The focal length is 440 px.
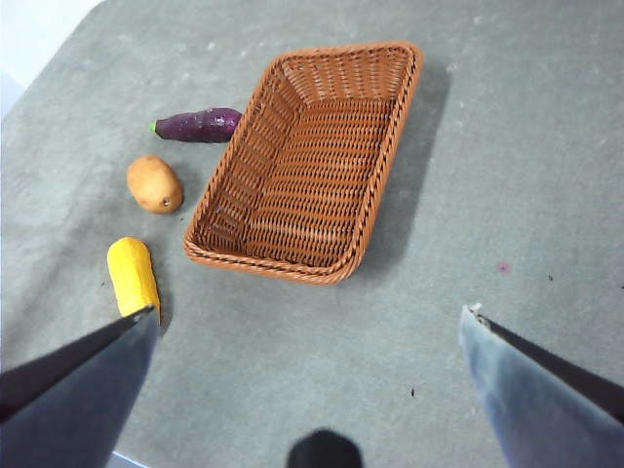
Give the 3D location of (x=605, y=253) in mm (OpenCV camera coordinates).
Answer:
(235, 17, 362)

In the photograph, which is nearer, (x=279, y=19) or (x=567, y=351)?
(x=567, y=351)

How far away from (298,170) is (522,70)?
10.57 inches

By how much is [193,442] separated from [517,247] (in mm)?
338

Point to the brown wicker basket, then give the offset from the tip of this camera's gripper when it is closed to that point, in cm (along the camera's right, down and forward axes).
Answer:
(309, 159), offset (-1.2, -11.1, 37.8)

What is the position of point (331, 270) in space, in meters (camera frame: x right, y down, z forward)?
(0.009, 0.032, 0.365)

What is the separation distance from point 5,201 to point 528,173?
0.752m

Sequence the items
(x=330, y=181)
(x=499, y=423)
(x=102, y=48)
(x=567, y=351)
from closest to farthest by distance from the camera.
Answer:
(x=499, y=423) < (x=567, y=351) < (x=330, y=181) < (x=102, y=48)

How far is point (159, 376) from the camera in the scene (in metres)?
0.445

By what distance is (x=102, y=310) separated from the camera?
0.516 m

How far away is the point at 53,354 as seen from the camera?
0.093 meters

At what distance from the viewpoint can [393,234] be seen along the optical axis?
0.433m

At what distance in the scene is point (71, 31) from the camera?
92.4cm

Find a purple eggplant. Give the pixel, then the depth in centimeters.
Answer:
[197, 123], 57.7 centimeters

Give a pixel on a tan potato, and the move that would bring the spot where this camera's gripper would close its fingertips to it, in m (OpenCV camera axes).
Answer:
[154,184], offset (-0.196, -0.083, 0.389)

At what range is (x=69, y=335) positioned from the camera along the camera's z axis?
0.513 metres

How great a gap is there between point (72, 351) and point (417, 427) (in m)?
0.308

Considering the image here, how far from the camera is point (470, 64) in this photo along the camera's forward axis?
20.23 inches

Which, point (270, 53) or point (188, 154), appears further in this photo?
point (270, 53)

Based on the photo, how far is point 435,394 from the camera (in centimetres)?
35.2

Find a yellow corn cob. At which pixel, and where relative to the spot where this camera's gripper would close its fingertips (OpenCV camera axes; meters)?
(133, 276), offset (-0.204, 0.022, 0.348)
